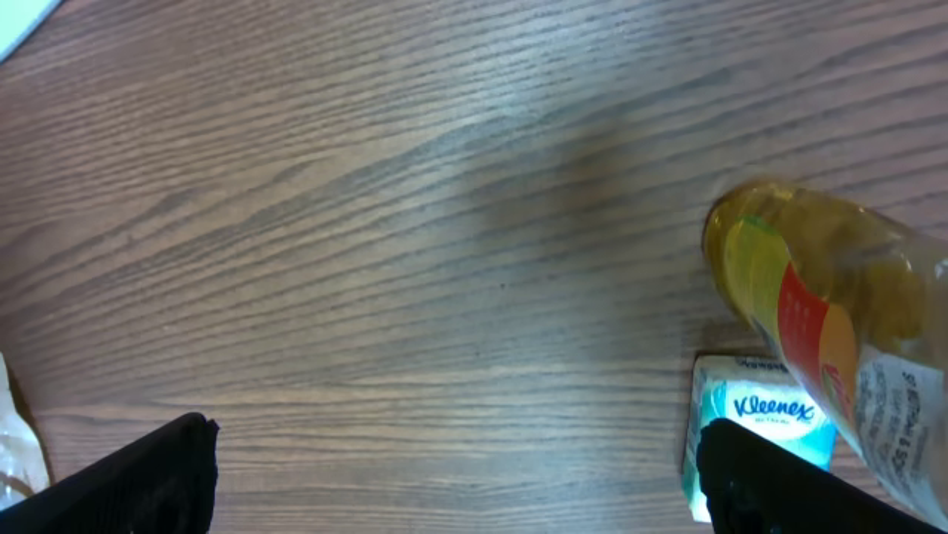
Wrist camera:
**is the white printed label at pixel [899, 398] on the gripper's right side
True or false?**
true

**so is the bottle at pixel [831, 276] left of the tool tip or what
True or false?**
false

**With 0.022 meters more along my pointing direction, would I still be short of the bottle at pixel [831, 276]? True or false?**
true

